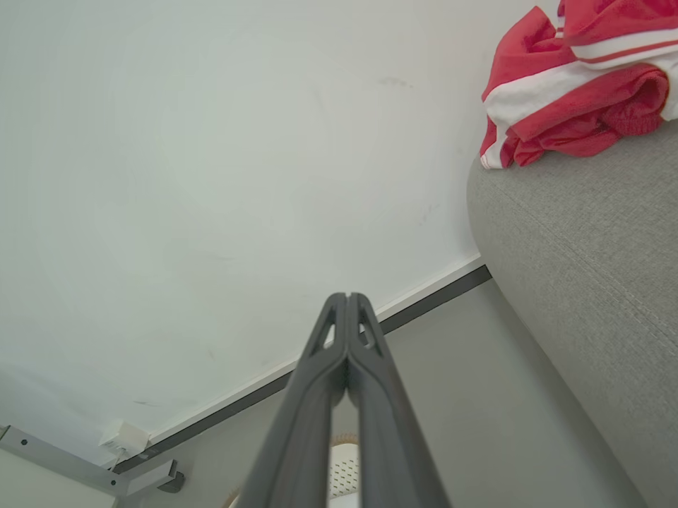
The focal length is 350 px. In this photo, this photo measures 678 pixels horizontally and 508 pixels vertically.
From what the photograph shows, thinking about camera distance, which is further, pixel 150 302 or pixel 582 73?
pixel 150 302

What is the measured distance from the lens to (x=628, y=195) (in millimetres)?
235

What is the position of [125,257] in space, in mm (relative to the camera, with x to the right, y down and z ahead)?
(-398, 6, 655)

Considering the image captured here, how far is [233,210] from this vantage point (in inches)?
24.30

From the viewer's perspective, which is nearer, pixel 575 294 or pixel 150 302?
pixel 575 294

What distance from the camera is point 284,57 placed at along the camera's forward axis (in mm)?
506

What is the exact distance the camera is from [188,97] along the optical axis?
52.7cm

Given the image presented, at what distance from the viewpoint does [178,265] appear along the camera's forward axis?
2.195 feet

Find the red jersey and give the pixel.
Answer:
(578, 91)

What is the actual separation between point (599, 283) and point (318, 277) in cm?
52.0

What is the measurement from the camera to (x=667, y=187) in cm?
21.5

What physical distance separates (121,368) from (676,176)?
0.992 m

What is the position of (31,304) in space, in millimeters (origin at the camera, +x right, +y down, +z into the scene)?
(-626, 102, 699)

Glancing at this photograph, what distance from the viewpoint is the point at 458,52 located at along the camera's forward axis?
0.508 m

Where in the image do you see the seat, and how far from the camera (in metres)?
(642, 283), 0.201 metres

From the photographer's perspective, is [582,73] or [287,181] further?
[287,181]

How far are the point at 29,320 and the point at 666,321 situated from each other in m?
1.000

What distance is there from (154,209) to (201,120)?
181 millimetres

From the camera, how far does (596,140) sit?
0.270 metres
